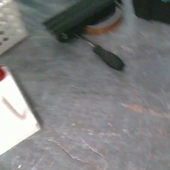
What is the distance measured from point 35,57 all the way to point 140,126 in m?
0.249

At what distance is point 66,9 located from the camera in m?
0.488

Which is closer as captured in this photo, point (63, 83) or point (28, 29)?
point (63, 83)

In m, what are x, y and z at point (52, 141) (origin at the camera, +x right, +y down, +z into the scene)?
(-0.044, 0.079, 0.343)

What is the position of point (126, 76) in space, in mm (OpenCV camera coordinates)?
(65, -13, 383)

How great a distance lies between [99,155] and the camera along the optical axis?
0.308m

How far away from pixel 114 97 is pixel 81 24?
0.168 metres

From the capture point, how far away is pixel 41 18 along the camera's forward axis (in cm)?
55.7

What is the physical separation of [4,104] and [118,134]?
7.41 inches

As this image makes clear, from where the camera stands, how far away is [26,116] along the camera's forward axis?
1.208ft

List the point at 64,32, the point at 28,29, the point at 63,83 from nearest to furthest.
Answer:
1. the point at 63,83
2. the point at 64,32
3. the point at 28,29

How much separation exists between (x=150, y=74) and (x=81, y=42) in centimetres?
15.6

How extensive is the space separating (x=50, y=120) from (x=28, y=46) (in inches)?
7.68

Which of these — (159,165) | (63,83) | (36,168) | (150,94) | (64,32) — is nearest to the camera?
(159,165)

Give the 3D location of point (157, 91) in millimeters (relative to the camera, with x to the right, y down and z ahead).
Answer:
(106, 9, 346)

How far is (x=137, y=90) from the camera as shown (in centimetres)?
35.9

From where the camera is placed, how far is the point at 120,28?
46.2 cm

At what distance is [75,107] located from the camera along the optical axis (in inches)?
14.60

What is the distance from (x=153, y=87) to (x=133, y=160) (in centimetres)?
11.7

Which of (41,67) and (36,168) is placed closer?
(36,168)

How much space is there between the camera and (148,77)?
1.206 feet

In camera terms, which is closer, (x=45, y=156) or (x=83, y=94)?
(x=45, y=156)

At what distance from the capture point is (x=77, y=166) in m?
0.308
